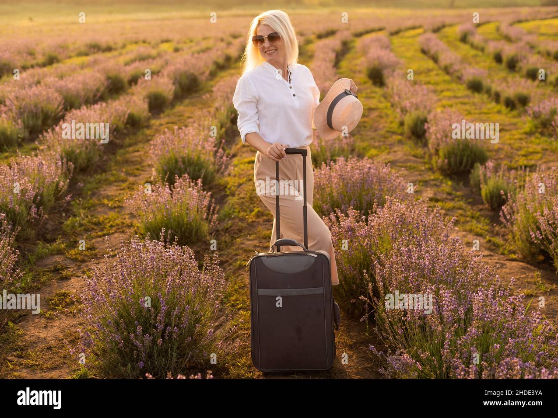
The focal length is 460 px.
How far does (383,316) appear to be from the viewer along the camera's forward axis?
300cm

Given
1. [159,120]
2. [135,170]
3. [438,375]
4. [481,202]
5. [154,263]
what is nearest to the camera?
[438,375]

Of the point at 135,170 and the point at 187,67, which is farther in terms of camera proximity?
the point at 187,67

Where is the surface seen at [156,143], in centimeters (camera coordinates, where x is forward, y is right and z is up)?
(636, -170, 91)

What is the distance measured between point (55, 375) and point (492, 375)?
102 inches

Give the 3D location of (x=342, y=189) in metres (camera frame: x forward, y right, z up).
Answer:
(4.73, 0.65, 0.20)

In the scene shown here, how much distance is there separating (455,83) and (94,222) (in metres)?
11.9

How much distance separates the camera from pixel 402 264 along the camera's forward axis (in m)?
3.09

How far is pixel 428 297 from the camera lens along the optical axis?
8.99 ft

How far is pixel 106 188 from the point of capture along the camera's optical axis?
6.28 m

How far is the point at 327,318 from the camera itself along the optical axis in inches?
106

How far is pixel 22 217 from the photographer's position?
4644 millimetres

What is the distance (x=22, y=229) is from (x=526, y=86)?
11374mm

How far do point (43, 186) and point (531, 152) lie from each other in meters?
7.29

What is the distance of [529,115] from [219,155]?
6531 millimetres

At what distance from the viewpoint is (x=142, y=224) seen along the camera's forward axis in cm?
467

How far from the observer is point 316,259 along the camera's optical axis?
8.66 feet

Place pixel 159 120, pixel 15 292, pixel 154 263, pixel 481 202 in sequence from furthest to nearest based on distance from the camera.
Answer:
pixel 159 120 → pixel 481 202 → pixel 15 292 → pixel 154 263

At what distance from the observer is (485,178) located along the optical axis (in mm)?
6090

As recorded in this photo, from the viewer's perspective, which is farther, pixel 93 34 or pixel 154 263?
pixel 93 34

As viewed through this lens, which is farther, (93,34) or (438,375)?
(93,34)

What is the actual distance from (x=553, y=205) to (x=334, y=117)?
8.13 ft

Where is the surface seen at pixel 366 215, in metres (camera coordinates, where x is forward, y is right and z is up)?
(4.67, 0.89, -0.06)
